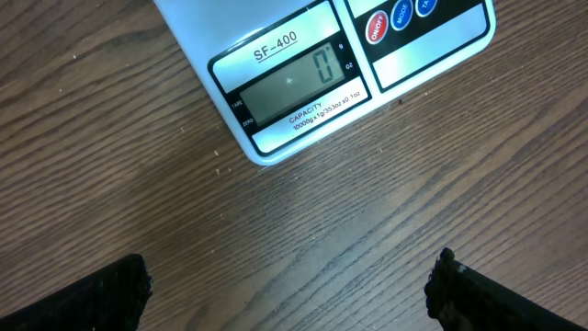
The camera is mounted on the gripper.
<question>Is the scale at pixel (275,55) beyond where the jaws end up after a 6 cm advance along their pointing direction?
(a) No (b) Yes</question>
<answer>b</answer>
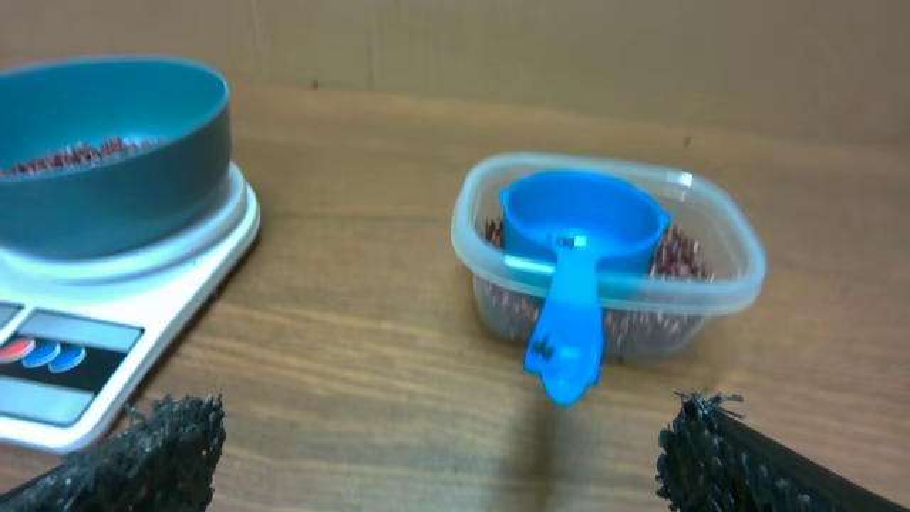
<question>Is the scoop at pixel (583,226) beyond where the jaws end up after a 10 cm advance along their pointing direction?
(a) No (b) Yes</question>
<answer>b</answer>
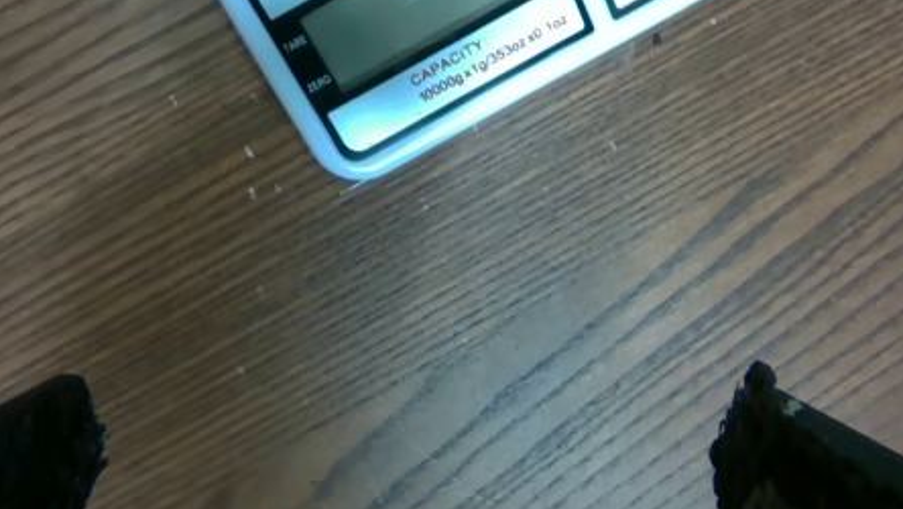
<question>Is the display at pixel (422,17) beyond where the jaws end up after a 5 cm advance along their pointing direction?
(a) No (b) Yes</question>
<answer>b</answer>
